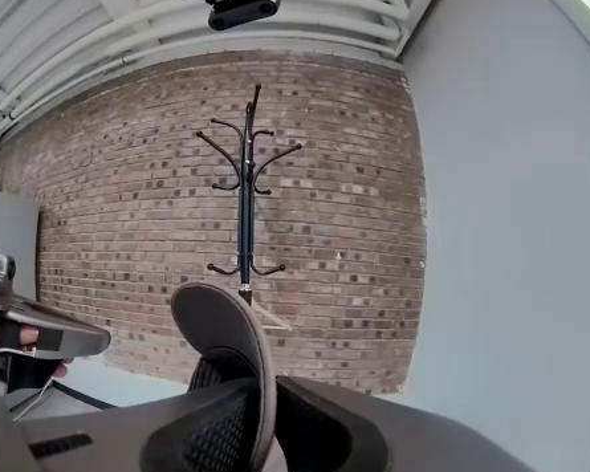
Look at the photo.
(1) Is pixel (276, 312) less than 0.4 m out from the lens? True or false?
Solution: false
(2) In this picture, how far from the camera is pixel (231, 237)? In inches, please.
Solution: 39.2 in
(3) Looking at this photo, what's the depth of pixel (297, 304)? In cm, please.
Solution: 97.9 cm
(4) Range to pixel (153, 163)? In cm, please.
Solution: 101.6 cm
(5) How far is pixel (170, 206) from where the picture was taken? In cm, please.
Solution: 99.0 cm
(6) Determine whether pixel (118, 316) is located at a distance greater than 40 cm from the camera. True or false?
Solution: true
